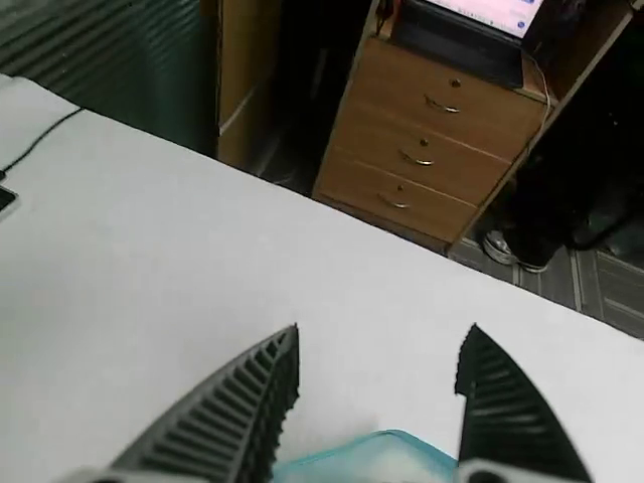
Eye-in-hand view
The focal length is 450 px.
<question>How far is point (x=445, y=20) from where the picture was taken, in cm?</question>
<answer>roughly 110.2 centimeters</answer>
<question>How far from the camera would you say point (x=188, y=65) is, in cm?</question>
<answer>roughly 97.2 centimeters</answer>
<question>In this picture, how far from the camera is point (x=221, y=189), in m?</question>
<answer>roughly 0.514 meters</answer>
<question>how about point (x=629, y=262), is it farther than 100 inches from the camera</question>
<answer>no</answer>
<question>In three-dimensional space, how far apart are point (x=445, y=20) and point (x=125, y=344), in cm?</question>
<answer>roughly 105.6 centimeters</answer>
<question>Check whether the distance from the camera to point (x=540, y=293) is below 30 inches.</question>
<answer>no</answer>
